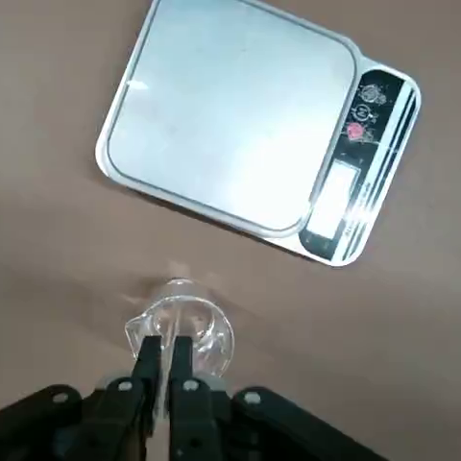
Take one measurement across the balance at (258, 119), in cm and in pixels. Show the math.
True span ≈ 20.1 cm
Opposite edges: (125, 67), (393, 173)
Span in pixels = sqrt((393 - 125)^2 + (173 - 67)^2) = 288 px
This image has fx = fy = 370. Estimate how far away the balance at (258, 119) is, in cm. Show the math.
Distance = focal length * true span / span in pixels = 370 * 20.1 / 288 = 25.8 cm
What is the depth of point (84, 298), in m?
0.284
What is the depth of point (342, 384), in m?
0.294
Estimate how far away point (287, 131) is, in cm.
24.8
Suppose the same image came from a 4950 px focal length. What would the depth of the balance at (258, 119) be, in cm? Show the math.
Distance = focal length * true span / span in pixels = 4950 * 20.1 / 288 = 345.5 cm
